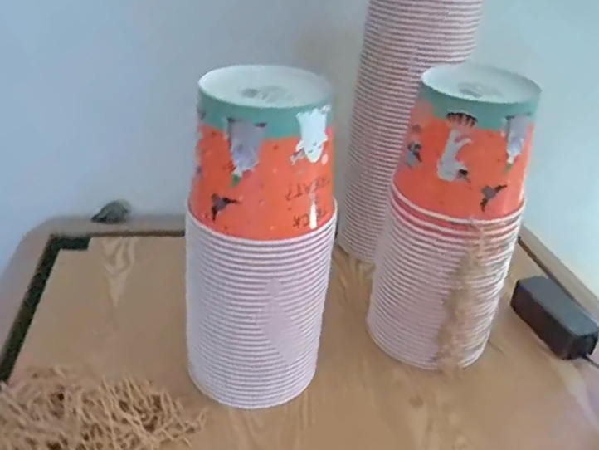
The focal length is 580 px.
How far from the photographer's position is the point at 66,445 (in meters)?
0.58

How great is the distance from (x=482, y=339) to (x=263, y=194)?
0.36 m

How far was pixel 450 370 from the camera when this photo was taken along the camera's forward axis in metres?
0.75

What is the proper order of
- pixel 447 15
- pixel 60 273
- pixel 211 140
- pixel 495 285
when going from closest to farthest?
pixel 211 140 → pixel 495 285 → pixel 447 15 → pixel 60 273

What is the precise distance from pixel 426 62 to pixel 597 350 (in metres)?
0.47

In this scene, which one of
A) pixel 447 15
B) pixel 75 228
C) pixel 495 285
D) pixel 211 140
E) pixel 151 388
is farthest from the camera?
pixel 75 228

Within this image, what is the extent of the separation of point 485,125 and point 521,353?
1.152 ft

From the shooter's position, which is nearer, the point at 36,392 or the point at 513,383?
the point at 36,392

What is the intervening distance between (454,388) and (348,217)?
0.36 meters

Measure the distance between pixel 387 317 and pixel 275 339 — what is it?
204mm

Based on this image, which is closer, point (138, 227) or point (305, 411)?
point (305, 411)

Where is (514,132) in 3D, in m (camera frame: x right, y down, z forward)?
(0.230, -0.099, 0.618)

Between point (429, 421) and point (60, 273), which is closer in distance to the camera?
point (429, 421)

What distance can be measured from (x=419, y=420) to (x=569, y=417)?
0.605 ft

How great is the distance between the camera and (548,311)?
841mm

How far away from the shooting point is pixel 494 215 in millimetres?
654

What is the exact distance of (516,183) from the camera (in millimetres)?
650

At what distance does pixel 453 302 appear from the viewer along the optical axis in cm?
71.2

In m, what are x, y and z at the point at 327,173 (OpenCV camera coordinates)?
(0.028, -0.052, 0.583)

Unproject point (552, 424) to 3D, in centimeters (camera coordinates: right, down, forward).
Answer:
(30.6, 24.1, 69.9)

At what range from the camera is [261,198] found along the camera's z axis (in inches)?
21.86

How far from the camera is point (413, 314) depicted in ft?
2.46

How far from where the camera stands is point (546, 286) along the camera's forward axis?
85.3 centimetres
